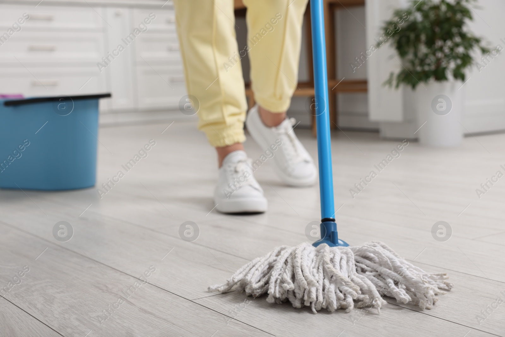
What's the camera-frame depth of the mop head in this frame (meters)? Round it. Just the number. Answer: 1.3
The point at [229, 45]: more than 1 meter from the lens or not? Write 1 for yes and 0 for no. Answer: 1
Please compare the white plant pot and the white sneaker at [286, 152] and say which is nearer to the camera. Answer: white sneaker
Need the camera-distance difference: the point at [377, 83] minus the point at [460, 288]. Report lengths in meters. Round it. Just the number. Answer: 1.7
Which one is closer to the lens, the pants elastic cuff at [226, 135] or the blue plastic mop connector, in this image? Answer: blue plastic mop connector
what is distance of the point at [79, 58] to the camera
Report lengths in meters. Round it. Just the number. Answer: 4.0
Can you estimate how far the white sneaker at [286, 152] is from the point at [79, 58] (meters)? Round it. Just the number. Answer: 2.2
